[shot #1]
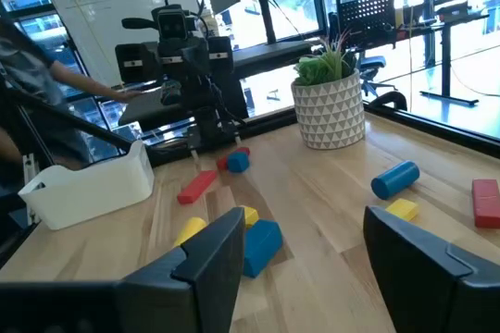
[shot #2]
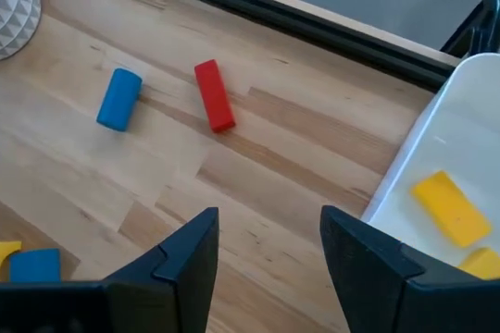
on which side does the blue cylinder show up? left
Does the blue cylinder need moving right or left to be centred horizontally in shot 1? left
